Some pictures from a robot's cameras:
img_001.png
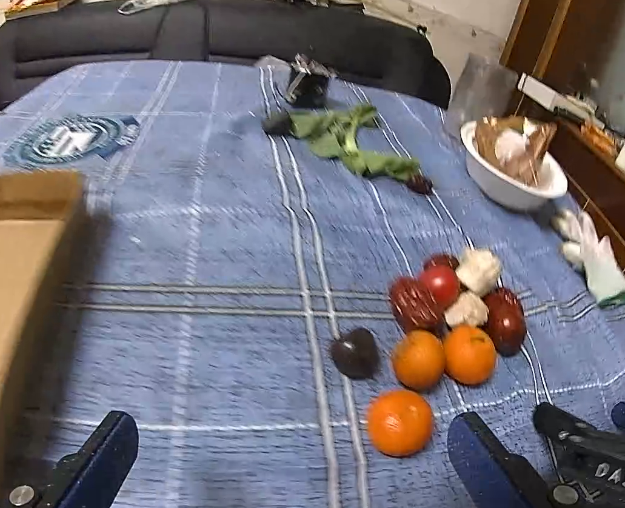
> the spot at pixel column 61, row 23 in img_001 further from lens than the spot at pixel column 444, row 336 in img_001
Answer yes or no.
Yes
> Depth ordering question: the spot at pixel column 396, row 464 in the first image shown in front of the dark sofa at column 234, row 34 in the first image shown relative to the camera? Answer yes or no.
Yes
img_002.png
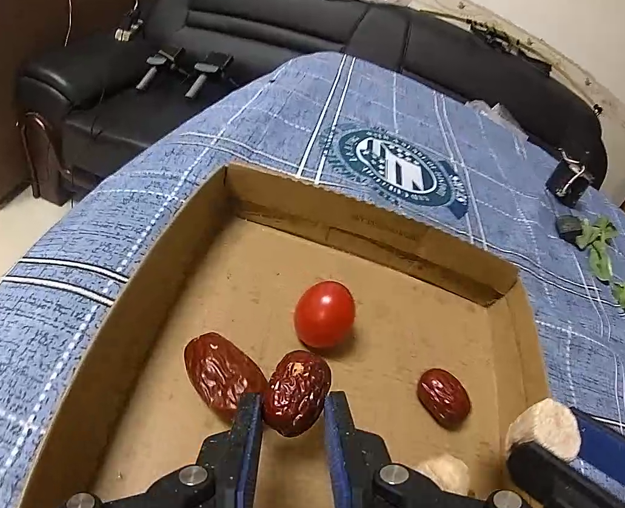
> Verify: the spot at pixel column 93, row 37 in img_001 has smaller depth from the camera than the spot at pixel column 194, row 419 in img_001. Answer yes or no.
No
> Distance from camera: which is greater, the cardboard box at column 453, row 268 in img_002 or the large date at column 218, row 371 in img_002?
cardboard box
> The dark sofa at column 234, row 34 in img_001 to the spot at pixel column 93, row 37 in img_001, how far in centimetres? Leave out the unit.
52.2
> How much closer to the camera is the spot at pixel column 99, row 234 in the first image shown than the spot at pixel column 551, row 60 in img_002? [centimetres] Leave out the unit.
87.9
